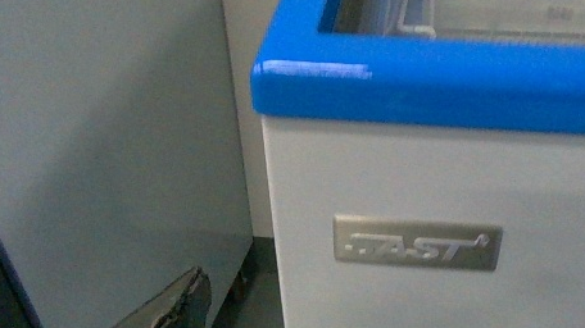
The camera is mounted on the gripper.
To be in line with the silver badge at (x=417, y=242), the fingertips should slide 1.5 centimeters to the right.
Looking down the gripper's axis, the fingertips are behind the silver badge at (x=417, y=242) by 11.1 centimeters.
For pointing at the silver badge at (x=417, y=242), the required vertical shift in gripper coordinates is down.
